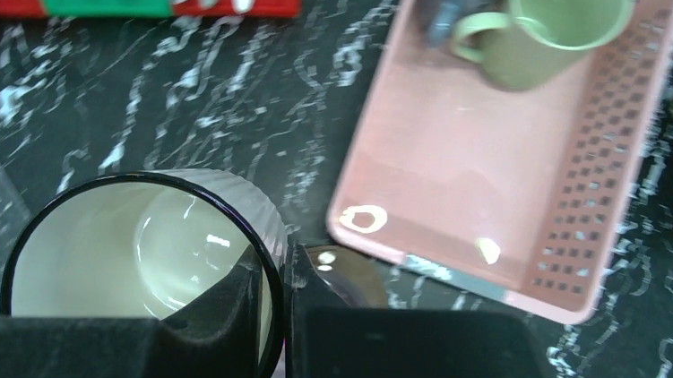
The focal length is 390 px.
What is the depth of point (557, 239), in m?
0.343
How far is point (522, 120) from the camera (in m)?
0.379
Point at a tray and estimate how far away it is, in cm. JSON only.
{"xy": [488, 176], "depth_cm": 37.6}
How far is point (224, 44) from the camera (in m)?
0.395
